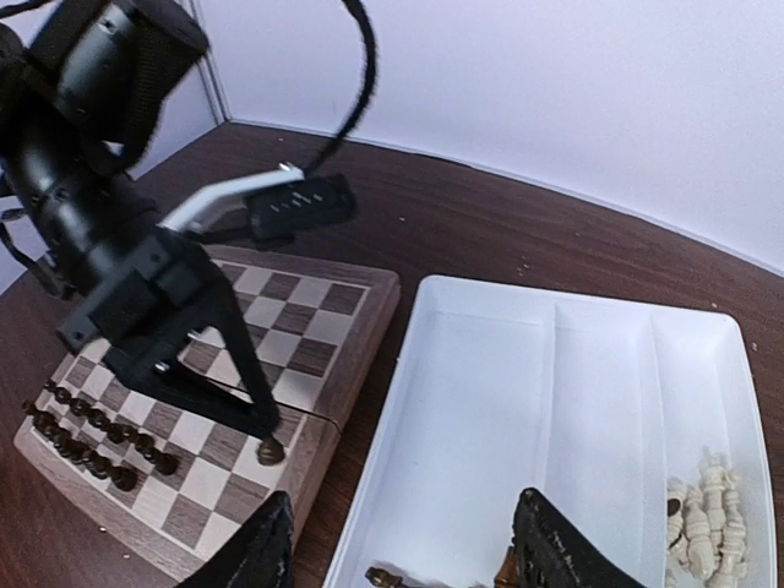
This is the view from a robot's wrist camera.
The TCP must translate sideways to align with the board at x=316, y=315, by 7cm left.
The forward offset of the board at x=316, y=315 from the gripper's fingertips along the gripper's axis is 23cm.
The gap from the gripper tips to the white compartmented tray at x=586, y=398 is around 23cm.
